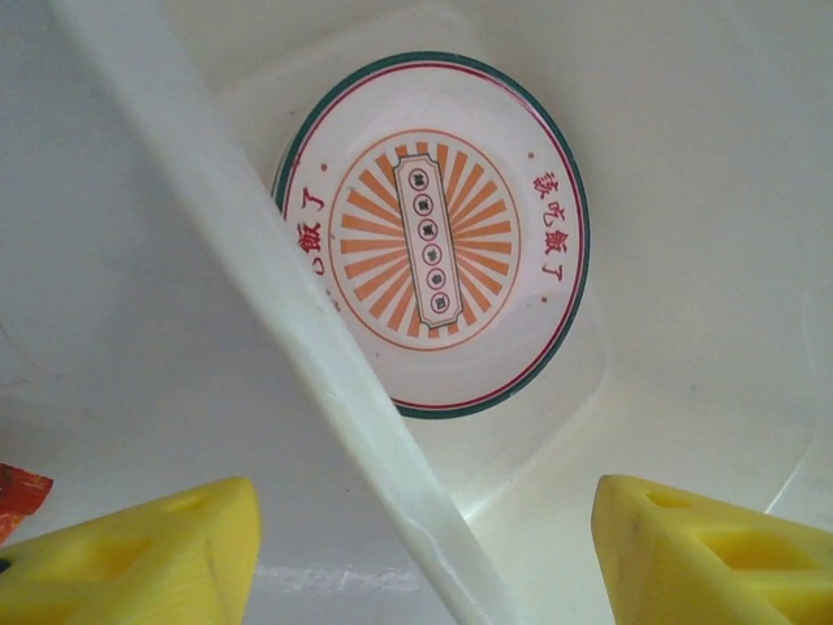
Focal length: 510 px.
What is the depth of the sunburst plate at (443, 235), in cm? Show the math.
True span ≈ 17.9 cm
Edges: (358, 72), (539, 370)
Span in pixels = sqrt((539 - 358)^2 + (370 - 72)^2) = 349 px
Depth = focal length * true span / span in pixels = 510 * 17.9 / 349 = 26.2 cm
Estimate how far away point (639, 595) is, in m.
0.08
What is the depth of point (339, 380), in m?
0.09
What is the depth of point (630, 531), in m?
0.08
